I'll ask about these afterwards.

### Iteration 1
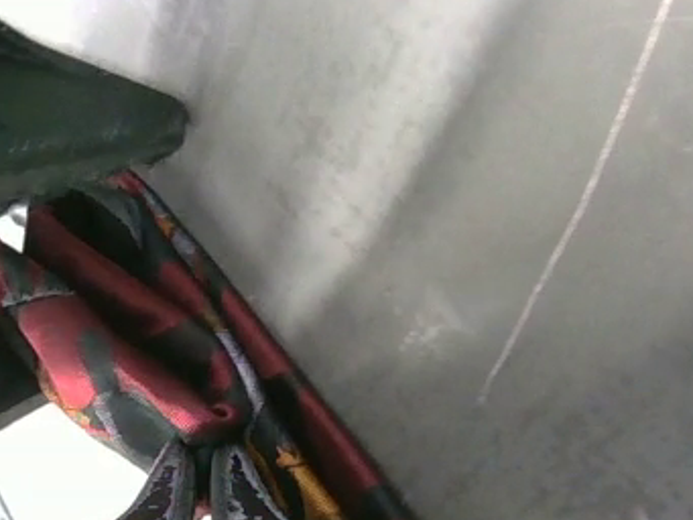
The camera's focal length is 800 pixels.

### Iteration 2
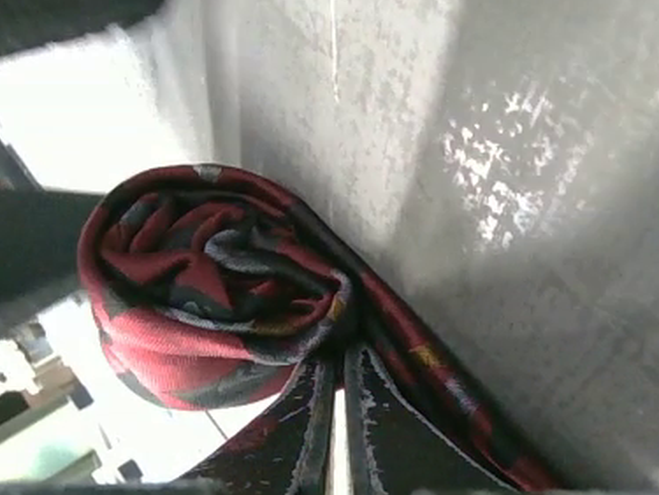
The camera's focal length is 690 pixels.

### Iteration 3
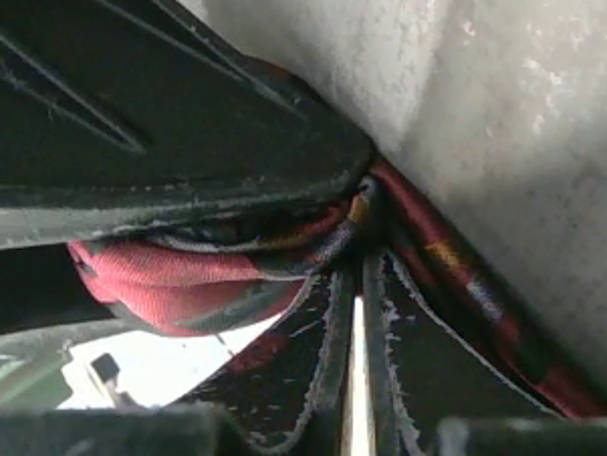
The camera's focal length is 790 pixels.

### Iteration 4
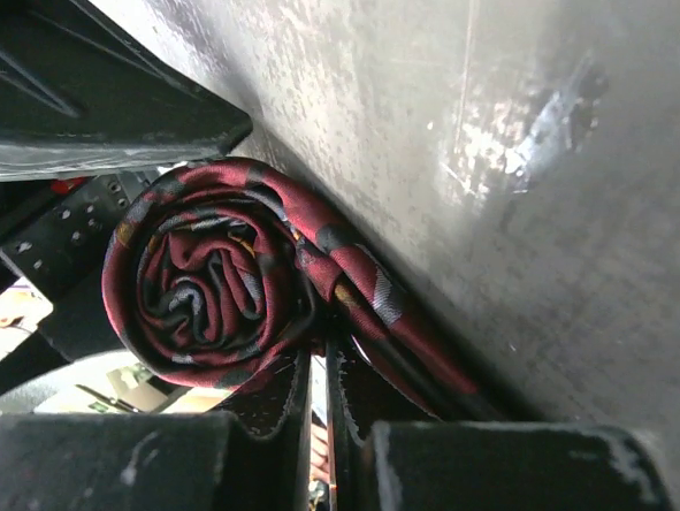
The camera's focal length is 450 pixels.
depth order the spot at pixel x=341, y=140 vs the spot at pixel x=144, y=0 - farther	The spot at pixel x=144, y=0.
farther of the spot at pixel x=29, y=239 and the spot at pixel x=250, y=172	The spot at pixel x=29, y=239.
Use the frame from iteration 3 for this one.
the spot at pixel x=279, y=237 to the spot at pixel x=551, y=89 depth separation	4.2 cm.
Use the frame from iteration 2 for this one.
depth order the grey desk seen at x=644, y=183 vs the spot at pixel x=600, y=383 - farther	The spot at pixel x=600, y=383.
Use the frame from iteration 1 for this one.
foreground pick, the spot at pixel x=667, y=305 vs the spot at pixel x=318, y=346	The spot at pixel x=667, y=305.
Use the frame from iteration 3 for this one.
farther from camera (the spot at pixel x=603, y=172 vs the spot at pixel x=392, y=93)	The spot at pixel x=392, y=93.
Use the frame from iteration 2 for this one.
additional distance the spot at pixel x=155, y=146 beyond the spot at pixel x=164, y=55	3.9 cm.
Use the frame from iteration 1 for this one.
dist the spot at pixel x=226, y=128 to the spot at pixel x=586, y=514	8.3 cm.
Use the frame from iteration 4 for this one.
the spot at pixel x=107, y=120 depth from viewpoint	9.7 cm.
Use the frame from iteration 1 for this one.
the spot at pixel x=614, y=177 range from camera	9.0 cm.
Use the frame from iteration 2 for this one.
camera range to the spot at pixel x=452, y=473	8.0 cm.
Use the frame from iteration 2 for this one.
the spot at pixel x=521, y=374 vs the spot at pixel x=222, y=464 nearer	The spot at pixel x=222, y=464.
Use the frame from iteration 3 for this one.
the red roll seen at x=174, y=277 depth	13.4 cm.
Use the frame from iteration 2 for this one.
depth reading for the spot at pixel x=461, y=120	9.3 cm.
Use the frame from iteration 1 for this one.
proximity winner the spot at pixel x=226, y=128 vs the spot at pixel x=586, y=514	The spot at pixel x=586, y=514.
